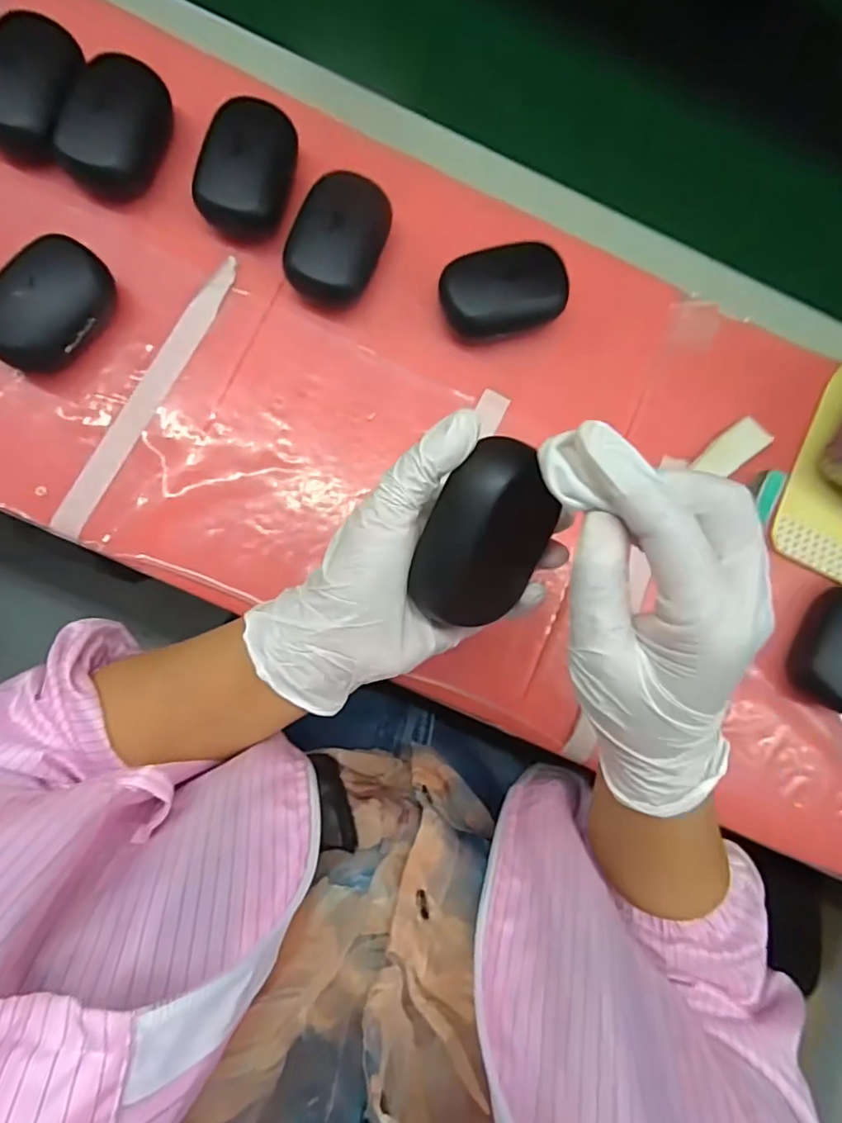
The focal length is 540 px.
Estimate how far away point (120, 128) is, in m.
0.34
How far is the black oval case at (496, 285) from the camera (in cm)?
36.7
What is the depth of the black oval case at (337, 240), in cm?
36.0
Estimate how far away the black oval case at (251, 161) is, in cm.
35.9
